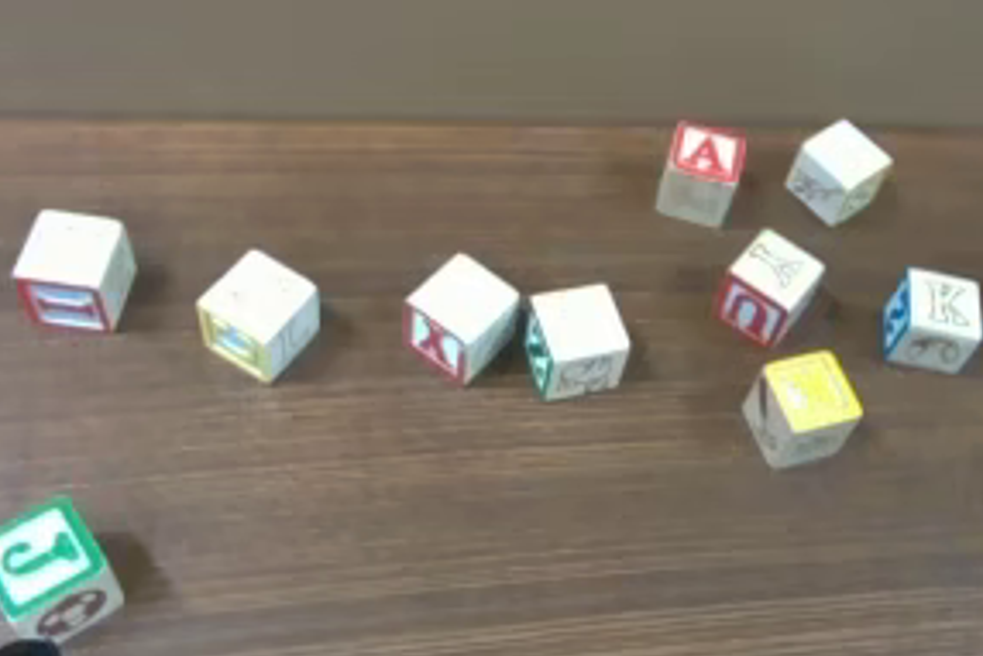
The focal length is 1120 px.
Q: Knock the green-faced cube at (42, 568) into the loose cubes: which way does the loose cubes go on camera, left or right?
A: right
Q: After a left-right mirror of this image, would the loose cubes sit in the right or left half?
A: left
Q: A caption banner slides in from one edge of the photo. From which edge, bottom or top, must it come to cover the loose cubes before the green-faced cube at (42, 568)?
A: top
